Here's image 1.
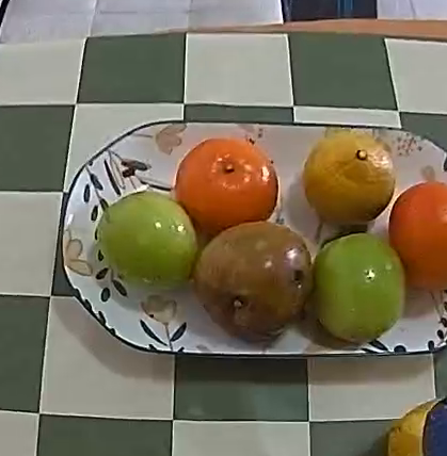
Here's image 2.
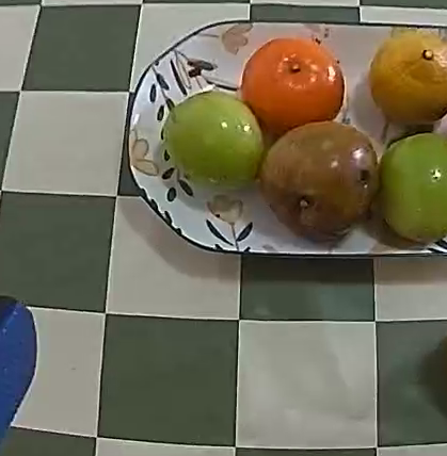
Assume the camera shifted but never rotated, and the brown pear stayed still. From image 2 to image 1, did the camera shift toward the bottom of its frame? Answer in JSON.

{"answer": "no"}

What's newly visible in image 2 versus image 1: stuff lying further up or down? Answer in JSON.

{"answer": "down"}

